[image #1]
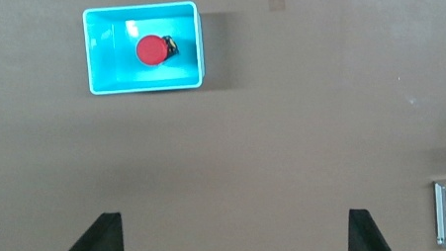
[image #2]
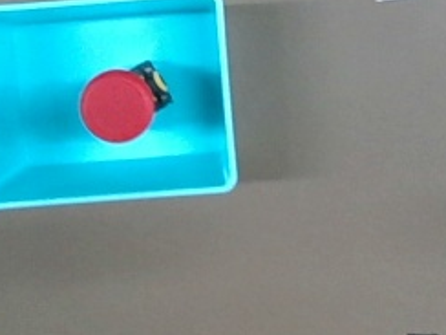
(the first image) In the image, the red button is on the left.
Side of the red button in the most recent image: left.
